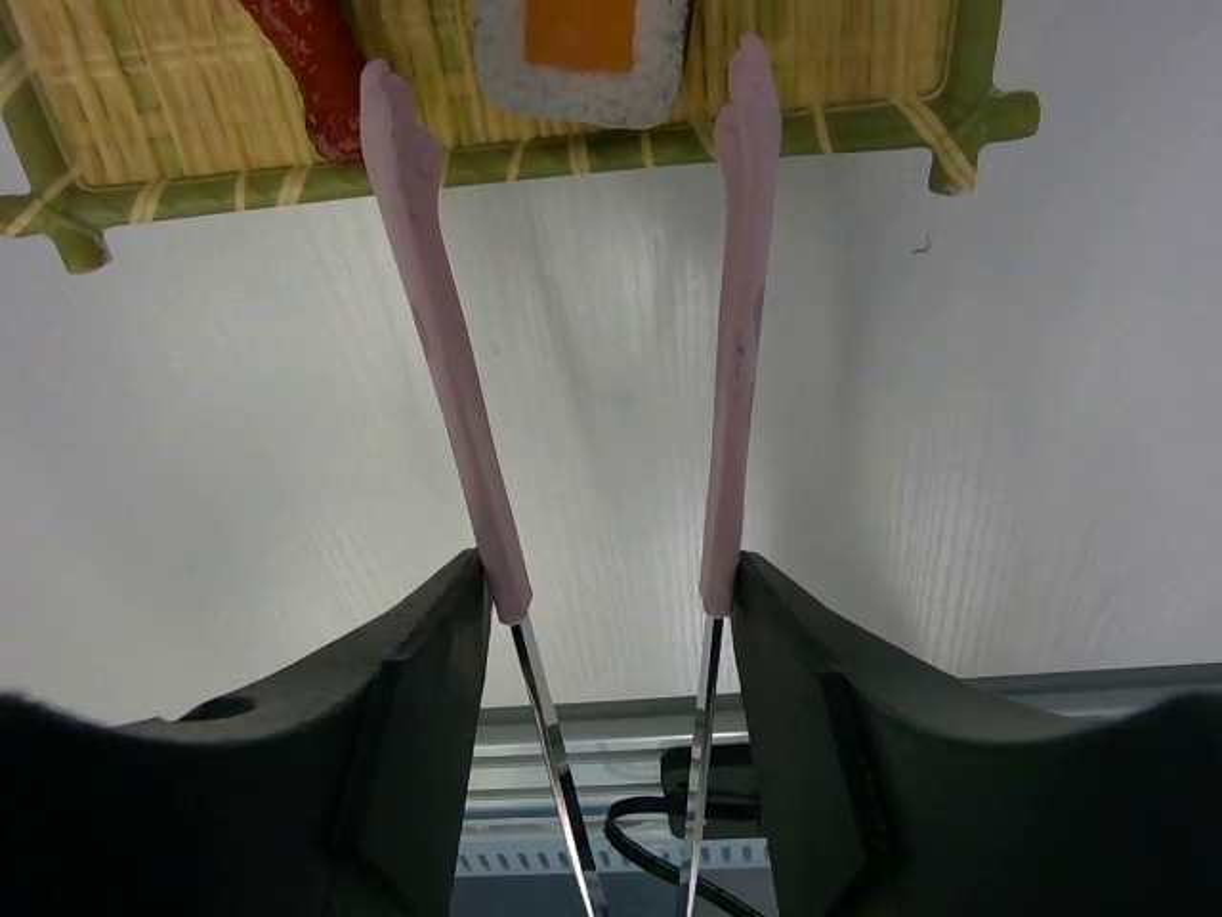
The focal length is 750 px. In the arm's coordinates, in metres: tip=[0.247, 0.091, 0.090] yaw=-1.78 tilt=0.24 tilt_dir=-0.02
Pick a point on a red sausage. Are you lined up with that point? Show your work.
Red sausage: at (308, 29)
Going straight down, the gripper lands at: (625, 362)
Offset right in the picture ~ -0.062 m
Offset up in the picture ~ 0.088 m
Picture right, in the arm's axes = (cos(yaw), sin(yaw)) = (cos(-1.78), sin(-1.78)) = (-0.208, -0.978)
Picture up, in the arm's axes = (-sin(yaw), cos(yaw)) = (0.978, -0.208)
Move = offset right * picture right + offset up * picture up = -0.062 * (-0.208, -0.978) + 0.088 * (0.978, -0.208) = (0.099, 0.042) m
Target = tip + move = (0.247, 0.091) + (0.099, 0.042) = (0.346, 0.133) m
Distance to move = sqrt(0.099**2 + 0.042**2) = 0.108 m
Lined up (within 0.02 m)? 0.108 >= 0.02, so no
